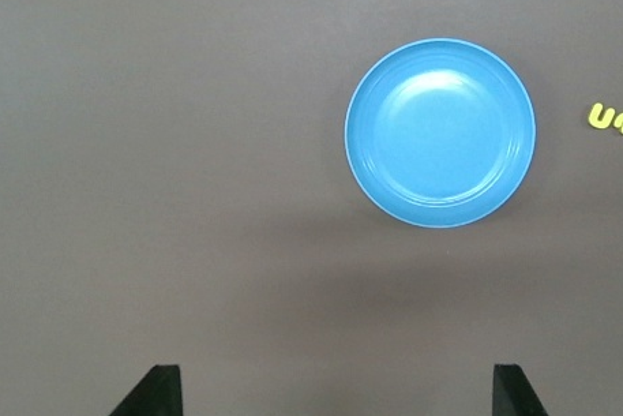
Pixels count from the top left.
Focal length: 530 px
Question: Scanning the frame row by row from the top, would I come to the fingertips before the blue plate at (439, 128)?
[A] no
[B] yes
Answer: [A] no

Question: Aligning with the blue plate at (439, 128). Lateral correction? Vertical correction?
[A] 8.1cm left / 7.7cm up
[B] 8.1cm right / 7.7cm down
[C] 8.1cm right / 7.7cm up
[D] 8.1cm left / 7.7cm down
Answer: [C] 8.1cm right / 7.7cm up

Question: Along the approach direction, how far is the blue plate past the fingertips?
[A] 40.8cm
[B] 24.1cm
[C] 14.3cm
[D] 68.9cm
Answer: [A] 40.8cm

